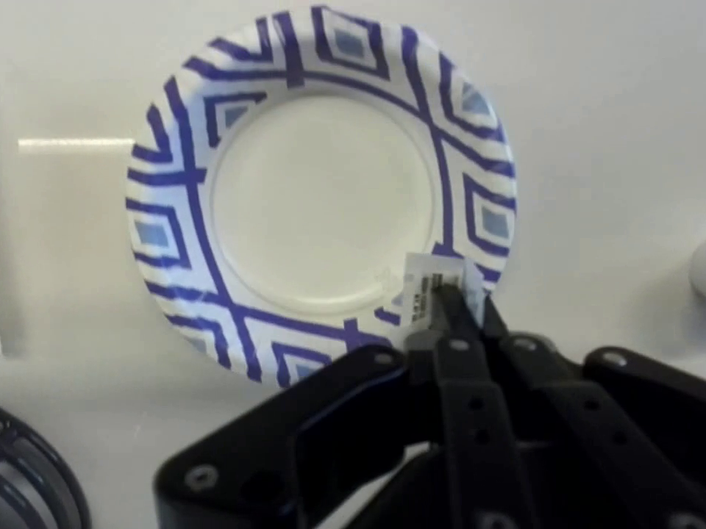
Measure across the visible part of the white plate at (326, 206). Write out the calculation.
Real size: about 14.5 cm
Edge pixels: (140, 269), (491, 106)
Size in the image = sqrt((491 - 140)^2 + (269 - 106)^2) = 387 px
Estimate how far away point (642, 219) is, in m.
0.261
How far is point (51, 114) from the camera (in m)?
0.218
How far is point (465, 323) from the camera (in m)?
0.141
